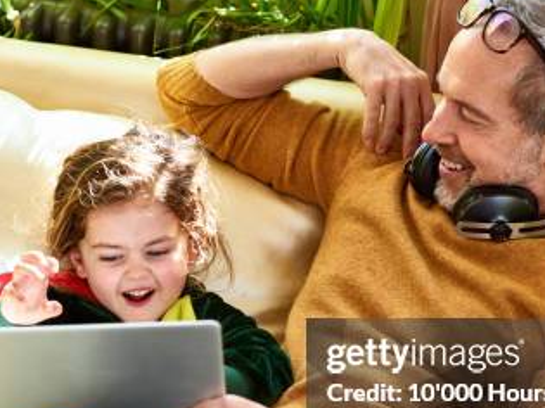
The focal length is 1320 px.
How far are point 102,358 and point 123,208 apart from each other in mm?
289

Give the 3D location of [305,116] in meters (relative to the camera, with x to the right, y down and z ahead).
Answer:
(0.05, -0.12, 1.89)

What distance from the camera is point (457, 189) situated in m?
1.73

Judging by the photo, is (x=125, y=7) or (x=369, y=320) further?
(x=125, y=7)

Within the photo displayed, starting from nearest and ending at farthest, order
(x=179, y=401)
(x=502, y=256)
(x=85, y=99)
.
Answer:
(x=179, y=401)
(x=502, y=256)
(x=85, y=99)

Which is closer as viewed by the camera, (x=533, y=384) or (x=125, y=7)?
(x=533, y=384)

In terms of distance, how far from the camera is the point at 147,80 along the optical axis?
2.03m

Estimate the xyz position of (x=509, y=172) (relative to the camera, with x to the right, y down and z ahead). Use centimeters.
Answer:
(30, -4, 168)

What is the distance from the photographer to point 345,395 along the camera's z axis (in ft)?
5.36

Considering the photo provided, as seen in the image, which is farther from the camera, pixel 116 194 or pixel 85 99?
pixel 85 99

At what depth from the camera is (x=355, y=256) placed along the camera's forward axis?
1.74m

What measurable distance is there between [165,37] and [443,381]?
918mm

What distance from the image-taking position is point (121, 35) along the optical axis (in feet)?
7.74

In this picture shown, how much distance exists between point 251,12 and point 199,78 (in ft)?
1.24

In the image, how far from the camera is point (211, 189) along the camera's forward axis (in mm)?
1829

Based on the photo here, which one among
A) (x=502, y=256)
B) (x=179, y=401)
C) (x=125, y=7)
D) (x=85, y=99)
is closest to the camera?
(x=179, y=401)

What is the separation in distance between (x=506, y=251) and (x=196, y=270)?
1.33 feet

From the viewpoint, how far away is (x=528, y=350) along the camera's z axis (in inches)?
64.0

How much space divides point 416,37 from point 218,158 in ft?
1.66

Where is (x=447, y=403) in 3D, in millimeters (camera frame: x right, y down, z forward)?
(216, 247, 1635)

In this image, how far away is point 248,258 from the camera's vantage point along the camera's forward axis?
186cm

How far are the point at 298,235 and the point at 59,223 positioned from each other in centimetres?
38

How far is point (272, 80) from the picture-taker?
188cm
